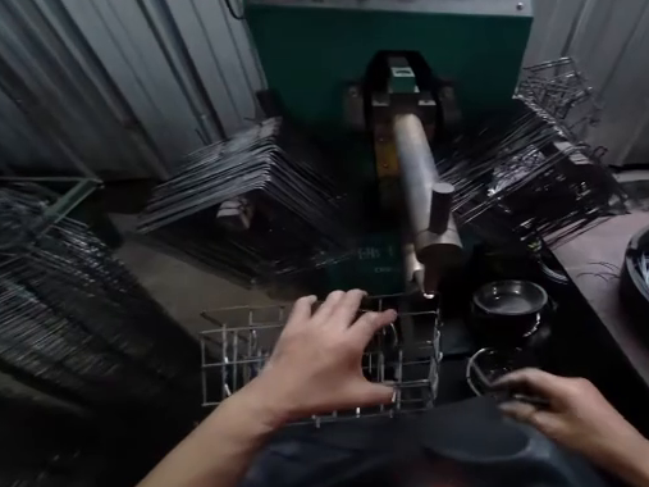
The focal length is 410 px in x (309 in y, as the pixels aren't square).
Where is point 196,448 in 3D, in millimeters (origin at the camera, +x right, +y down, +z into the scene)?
(-78, 179, 317)

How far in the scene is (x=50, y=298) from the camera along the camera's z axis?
800 millimetres

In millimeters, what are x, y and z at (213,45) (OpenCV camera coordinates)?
(-263, -668, 1134)

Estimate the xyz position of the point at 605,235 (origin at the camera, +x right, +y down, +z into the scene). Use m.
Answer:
(0.588, -0.021, 0.734)

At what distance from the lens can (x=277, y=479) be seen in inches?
19.22

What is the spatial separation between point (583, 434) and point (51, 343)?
85.1 centimetres

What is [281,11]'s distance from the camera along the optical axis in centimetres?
50.7

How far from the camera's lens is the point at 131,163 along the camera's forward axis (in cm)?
158.7

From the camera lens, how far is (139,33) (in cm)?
111.5

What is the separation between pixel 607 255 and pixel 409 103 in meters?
0.560

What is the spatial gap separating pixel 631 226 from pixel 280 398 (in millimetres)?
810

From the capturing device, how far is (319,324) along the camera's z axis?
0.364 meters

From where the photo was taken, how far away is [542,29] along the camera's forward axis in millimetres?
975

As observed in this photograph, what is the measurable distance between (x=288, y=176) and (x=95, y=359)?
27.08 inches

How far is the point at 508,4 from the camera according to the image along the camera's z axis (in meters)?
0.451

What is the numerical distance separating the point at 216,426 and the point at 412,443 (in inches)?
11.84

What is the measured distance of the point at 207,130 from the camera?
1.409m
